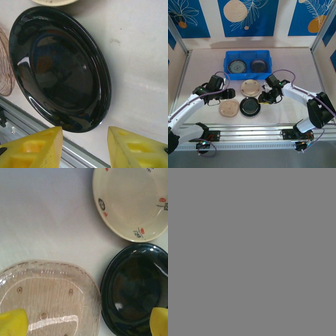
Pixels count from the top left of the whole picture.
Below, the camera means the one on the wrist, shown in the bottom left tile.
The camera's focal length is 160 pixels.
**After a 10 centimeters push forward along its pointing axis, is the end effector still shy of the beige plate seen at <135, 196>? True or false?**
true

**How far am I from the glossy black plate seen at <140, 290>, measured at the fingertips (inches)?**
7.3 inches

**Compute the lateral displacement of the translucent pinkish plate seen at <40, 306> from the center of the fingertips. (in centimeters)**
left by 6.0 centimeters

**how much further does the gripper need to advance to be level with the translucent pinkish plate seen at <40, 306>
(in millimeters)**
89 millimeters

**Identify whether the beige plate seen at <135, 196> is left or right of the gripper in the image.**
right

